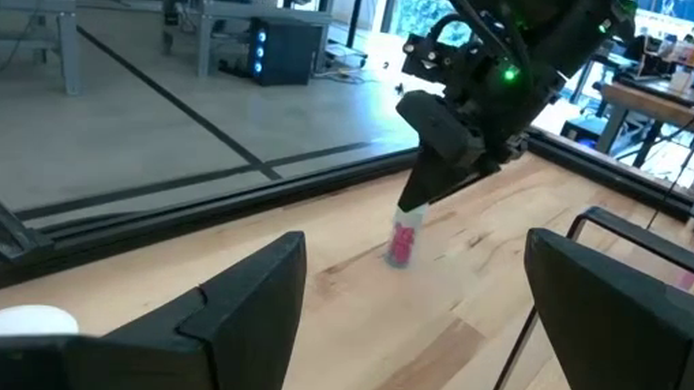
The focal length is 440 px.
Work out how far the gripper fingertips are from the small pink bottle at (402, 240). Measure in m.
0.279
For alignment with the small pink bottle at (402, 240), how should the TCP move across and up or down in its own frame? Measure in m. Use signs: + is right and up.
[0.013, -0.132]
